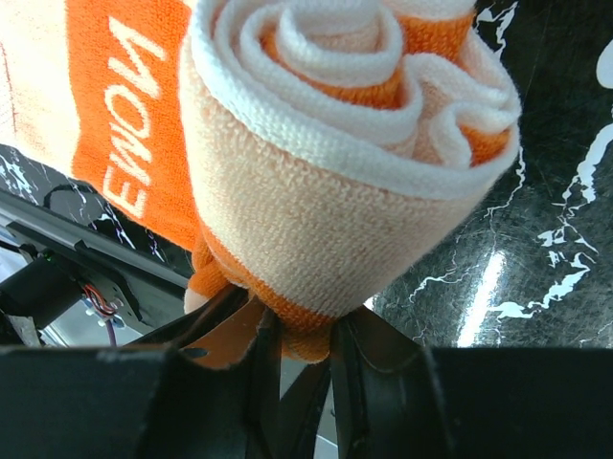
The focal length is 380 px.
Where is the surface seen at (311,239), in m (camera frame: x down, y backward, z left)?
(0.001, -0.082, 0.000)

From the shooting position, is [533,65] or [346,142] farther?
[533,65]

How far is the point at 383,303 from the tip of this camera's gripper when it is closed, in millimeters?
62

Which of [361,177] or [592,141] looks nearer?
[361,177]

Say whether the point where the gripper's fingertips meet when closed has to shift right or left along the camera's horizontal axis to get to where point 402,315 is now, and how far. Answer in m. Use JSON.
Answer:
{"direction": "right", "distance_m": 0.049}

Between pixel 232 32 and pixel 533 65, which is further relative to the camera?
pixel 533 65

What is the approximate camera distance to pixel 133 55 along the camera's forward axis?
5.65 inches

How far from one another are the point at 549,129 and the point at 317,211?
0.263 ft

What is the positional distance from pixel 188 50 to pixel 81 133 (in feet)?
0.481

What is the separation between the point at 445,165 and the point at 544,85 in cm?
5.5

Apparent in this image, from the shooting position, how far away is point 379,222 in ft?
0.248

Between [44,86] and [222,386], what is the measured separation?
19.3cm

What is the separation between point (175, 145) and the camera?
6.44 inches

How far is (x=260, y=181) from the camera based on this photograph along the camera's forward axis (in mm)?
76

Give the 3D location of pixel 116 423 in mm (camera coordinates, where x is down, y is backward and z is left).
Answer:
(16, -31, 16)

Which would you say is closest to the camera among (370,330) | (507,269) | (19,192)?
(370,330)

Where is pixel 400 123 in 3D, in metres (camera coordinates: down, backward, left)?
(-0.022, -0.074, -0.018)

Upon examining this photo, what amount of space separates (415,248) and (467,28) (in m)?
0.053

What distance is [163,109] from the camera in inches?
6.03

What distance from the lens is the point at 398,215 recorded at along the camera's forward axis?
7.4cm

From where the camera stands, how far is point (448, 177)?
72mm

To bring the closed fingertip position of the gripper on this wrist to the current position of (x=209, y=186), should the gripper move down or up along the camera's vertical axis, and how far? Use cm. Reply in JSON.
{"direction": "up", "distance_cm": 3.0}

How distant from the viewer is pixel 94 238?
34.7cm

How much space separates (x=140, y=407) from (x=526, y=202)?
129 mm

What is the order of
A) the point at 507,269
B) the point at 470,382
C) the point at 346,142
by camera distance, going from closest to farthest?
1. the point at 470,382
2. the point at 346,142
3. the point at 507,269

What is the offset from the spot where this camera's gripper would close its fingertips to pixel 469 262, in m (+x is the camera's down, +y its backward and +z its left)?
(-0.008, -0.002, -0.066)

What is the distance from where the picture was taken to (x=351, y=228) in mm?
78
